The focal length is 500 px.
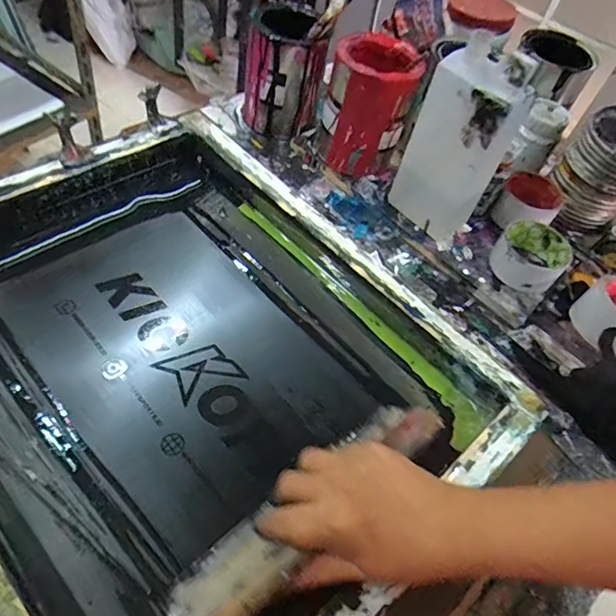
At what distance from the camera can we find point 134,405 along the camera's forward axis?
455mm

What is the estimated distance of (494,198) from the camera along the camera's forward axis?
640 millimetres

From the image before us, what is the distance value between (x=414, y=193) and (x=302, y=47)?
0.781 feet

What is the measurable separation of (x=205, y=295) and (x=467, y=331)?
0.301m

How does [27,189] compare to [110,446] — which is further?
[27,189]

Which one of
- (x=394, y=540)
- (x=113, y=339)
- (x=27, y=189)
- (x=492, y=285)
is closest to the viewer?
(x=394, y=540)

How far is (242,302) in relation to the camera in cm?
54.0

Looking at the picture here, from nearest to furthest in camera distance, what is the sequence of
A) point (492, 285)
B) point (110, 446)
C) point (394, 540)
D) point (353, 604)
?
1. point (394, 540)
2. point (353, 604)
3. point (110, 446)
4. point (492, 285)

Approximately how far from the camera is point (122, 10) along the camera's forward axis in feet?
7.079

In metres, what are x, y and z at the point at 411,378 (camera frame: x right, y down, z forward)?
(0.107, 0.073, 0.513)

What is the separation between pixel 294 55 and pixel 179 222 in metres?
0.262

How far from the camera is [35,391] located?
44.8cm

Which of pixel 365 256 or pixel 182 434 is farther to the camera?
pixel 365 256

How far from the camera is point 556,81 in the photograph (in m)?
0.667

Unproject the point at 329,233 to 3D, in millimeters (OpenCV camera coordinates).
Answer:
(25, -85, 569)

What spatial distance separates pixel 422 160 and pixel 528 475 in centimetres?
36.5

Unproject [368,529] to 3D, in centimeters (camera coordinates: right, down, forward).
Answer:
(3.8, 14.2, 31.8)

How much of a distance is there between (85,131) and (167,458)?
116.9cm

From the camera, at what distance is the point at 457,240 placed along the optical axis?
2.102 feet

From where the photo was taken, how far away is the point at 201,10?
1.891 meters

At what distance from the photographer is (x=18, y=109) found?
1.196 metres

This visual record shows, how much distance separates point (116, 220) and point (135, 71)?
2.038m

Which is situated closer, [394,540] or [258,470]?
[394,540]
